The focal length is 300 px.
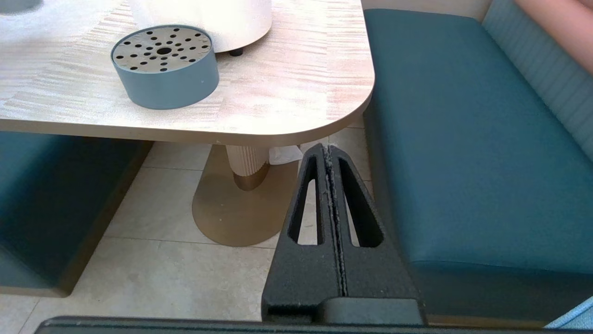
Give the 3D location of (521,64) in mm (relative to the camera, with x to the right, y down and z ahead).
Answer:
(793, -364, 1055)

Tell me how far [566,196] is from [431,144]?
304 millimetres

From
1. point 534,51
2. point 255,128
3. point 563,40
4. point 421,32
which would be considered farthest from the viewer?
point 421,32

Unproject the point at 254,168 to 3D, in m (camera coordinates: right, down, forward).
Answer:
(-0.162, 0.004, 1.114)

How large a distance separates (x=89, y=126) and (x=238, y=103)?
6.84 inches

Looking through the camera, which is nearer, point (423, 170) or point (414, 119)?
point (423, 170)

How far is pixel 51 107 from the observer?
364mm

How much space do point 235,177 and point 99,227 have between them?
48.6 cm

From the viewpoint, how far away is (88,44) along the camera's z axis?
46.6 centimetres

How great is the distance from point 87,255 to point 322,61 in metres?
0.989

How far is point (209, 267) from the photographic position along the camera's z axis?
0.977 m

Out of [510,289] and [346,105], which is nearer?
[346,105]

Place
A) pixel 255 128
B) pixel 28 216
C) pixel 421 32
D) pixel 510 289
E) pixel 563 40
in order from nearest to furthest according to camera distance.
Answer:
pixel 255 128 < pixel 510 289 < pixel 28 216 < pixel 563 40 < pixel 421 32

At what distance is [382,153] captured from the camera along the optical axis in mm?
811

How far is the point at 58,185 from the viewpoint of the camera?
0.791 meters

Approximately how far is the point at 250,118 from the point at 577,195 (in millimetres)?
762

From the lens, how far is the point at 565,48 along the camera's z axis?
869 millimetres

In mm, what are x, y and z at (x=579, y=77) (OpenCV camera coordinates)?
(799, -254, 845)

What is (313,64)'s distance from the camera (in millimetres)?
438

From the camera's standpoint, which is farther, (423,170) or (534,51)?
(534,51)

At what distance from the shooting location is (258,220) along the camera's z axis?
3.603 ft

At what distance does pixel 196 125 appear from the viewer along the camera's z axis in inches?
13.63

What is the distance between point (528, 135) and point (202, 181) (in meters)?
1.098
